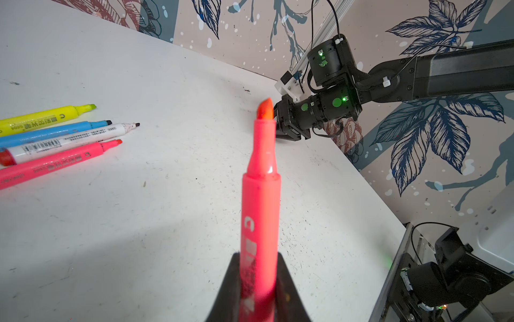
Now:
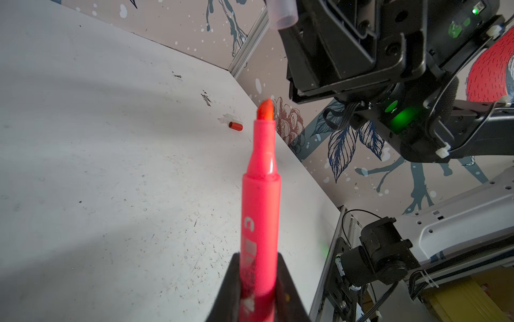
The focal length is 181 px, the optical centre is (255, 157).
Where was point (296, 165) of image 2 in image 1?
[353, 174]
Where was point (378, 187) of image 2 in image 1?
[457, 205]
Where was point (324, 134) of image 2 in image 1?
[386, 143]
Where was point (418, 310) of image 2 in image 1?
out of view
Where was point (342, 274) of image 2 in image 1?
[409, 288]
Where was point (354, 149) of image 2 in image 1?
[424, 160]
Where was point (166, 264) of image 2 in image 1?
hidden
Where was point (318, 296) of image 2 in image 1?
[381, 302]
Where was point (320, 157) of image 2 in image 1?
[381, 167]
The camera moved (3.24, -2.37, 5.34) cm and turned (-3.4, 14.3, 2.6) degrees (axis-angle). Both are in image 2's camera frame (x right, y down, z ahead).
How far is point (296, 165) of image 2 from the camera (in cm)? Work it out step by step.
Same point in image 1: (353, 174)
Lens distortion: small
With the camera's turn undone = (353, 174) rotated by (3.4, -14.3, -2.6) degrees = (301, 159)
Parallax in y = 159 − 165 = -6 px, too small to triangulate
Estimated depth ≈ 63.4 cm
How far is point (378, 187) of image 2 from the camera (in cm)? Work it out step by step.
Same point in image 1: (457, 205)
Lens distortion: small
With the camera's turn undone = (457, 205) rotated by (3.4, -14.3, -2.6) degrees = (376, 179)
Parallax in y = 179 − 187 = -8 px, too small to triangulate
Estimated depth ≈ 61.8 cm
